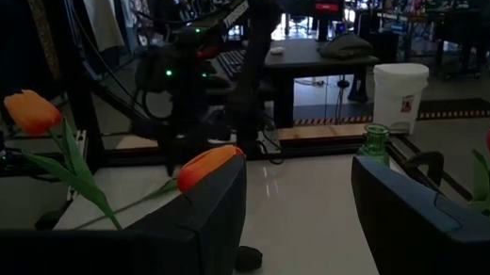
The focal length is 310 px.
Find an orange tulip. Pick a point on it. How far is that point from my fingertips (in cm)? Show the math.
Where the fingertips would meet: at (302, 167), depth ≈ 10.9 cm
Orange tulip: at (35, 114), depth ≈ 29.0 cm
Forward = object depth - fingertip depth = 29.0 - 10.9 = 18.1 cm
Right of the fingertips ≈ -23.8 cm
Down from the fingertips ≈ -1.9 cm
Straight-line distance = √(forward² + right² + down²) = √(18.1² + (-23.8)² + (-1.9)²) = 30.0 cm
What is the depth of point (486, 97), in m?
3.55
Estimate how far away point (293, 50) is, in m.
1.34
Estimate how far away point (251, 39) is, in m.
0.71
